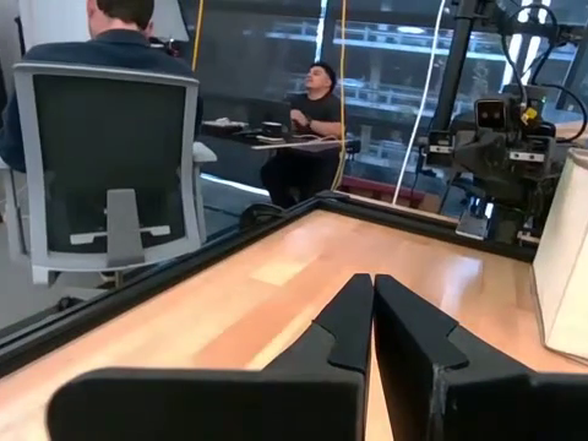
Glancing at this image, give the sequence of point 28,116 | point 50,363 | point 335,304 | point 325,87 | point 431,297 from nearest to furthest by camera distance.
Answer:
point 335,304, point 50,363, point 431,297, point 28,116, point 325,87

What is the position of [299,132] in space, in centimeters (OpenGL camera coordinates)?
(3.9, 54.0, -246.5)

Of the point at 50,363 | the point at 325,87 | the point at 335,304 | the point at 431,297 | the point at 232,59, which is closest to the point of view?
the point at 335,304

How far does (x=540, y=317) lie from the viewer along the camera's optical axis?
0.493 metres

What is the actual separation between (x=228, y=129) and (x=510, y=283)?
2.039 m

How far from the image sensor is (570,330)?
41.6 cm

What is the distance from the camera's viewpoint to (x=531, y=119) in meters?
0.558

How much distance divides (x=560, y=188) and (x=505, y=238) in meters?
0.156

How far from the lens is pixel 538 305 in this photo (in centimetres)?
52.5

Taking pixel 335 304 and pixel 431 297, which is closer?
pixel 335 304

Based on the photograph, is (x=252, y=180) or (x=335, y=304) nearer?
(x=335, y=304)

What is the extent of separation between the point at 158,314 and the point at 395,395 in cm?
39.0

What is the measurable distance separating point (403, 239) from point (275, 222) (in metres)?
0.239

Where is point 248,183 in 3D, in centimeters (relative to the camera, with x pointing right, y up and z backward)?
(-40.8, 33.8, -365.6)

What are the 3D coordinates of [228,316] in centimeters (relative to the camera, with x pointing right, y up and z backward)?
(-7.0, -10.4, -43.3)

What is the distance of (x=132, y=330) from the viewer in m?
0.398

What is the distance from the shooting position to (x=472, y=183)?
26.94 inches

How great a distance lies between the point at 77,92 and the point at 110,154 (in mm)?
164

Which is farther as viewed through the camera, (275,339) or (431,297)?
(431,297)

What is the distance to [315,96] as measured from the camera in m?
2.528

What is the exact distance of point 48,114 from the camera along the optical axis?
98.8 cm

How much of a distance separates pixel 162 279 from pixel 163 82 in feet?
2.598

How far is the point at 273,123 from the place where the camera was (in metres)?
2.409
